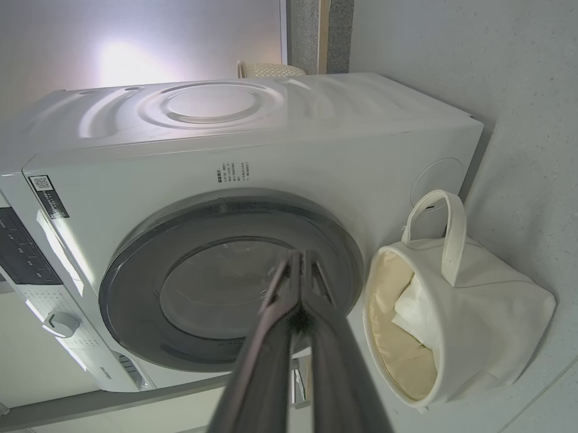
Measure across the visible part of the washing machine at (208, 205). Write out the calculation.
Actual span ≈ 63.5 cm
Edge pixels: (200, 82), (221, 373)
Span in the image = √((221 − 200)² + (373 − 82)²) = 292 px
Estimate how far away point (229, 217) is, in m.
0.439
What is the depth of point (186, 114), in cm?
50.0
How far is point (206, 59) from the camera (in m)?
1.135
